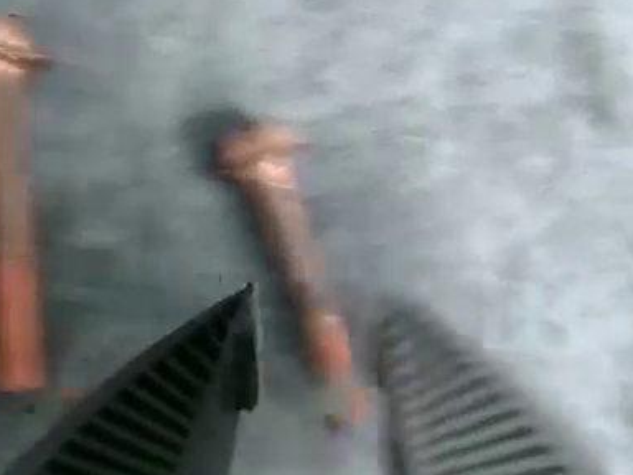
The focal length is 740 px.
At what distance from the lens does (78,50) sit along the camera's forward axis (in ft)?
0.517

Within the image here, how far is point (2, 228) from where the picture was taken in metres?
0.145

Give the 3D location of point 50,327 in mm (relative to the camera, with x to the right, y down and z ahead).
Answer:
(-55, 19, 154)

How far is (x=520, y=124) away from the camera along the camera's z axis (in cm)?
18.7

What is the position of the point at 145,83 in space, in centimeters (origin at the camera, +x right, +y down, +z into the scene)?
(-3.8, -3.4, 16.2)

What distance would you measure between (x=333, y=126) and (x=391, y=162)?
17 millimetres

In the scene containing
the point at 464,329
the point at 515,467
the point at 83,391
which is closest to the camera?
the point at 515,467

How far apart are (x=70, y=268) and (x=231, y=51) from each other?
0.060 metres

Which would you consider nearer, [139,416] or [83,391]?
[139,416]

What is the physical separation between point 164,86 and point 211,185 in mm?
24

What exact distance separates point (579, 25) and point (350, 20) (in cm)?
6.3

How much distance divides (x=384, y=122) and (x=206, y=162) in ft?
0.144

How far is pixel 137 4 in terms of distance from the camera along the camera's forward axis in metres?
0.162

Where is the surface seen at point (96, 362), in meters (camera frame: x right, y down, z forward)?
(-0.046, 0.026, 0.157)

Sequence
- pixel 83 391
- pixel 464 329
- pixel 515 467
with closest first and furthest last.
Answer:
pixel 515 467 → pixel 83 391 → pixel 464 329

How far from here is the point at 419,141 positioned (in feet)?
0.589

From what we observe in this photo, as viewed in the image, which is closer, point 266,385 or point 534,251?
point 266,385

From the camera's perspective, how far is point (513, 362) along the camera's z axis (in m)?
0.185

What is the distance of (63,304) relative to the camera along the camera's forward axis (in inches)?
6.11

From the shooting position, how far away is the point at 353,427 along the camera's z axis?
0.173 m

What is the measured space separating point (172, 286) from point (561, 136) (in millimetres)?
105

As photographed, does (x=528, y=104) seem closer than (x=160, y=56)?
No

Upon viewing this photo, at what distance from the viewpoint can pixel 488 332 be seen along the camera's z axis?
184mm
